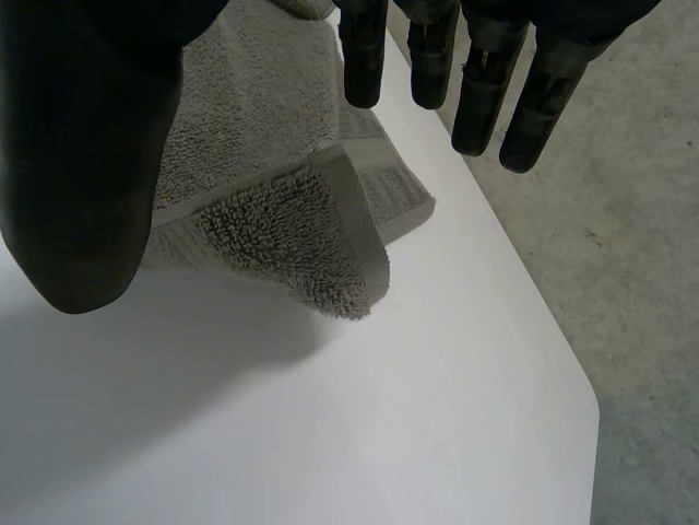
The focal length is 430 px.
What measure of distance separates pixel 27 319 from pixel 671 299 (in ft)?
2.380

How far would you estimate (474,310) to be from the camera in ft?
1.465

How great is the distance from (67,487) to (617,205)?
2.273 feet

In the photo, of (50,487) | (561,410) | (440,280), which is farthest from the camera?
(561,410)

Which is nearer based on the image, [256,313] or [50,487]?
[50,487]

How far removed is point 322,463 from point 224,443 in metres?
0.056

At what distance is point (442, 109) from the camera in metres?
0.717

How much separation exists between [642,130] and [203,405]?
65.9cm

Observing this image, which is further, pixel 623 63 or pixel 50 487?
pixel 623 63

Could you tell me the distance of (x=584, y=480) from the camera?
1.570ft

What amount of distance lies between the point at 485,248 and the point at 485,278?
7.0cm

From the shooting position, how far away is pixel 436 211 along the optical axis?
50.7 centimetres

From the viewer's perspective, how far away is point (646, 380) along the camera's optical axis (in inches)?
24.89

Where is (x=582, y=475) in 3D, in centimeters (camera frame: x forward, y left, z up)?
(48.2, -26.8, -24.4)

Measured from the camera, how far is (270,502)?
0.612 ft

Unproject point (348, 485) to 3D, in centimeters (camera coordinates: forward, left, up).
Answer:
(22.2, -0.2, -11.7)

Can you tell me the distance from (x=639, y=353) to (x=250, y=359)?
25.36 inches

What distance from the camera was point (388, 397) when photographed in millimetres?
277

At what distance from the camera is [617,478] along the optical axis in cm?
67.7

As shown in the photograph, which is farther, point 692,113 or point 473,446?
point 692,113

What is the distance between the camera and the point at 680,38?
546mm

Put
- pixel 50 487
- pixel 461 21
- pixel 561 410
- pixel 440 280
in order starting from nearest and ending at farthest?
pixel 50 487, pixel 440 280, pixel 561 410, pixel 461 21

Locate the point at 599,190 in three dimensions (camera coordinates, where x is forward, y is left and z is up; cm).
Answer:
(62.3, -37.0, 9.9)
